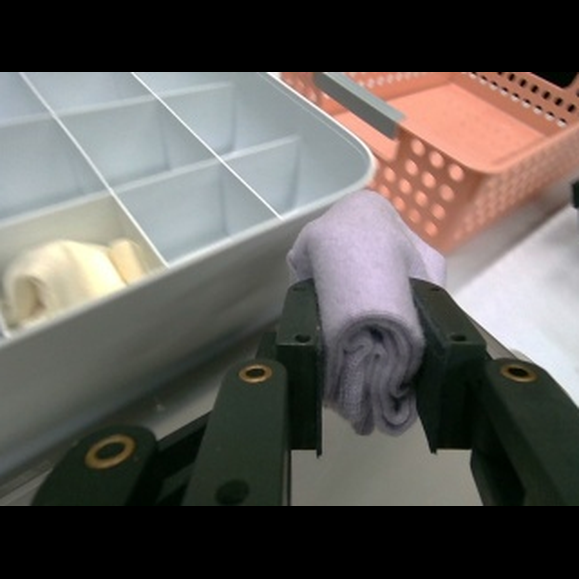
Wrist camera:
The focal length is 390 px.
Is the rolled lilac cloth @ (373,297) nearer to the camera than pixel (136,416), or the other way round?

rolled lilac cloth @ (373,297)

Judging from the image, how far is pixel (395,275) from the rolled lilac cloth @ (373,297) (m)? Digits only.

0.012

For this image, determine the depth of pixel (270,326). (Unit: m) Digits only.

0.228

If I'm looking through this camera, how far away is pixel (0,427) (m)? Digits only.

0.153

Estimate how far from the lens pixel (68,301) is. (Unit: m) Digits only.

0.166

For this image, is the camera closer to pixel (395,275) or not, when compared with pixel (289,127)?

yes

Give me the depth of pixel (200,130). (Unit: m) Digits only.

0.300

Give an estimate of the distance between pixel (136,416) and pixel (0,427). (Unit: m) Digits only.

0.051

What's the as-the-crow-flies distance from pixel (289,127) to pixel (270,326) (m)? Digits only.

0.132

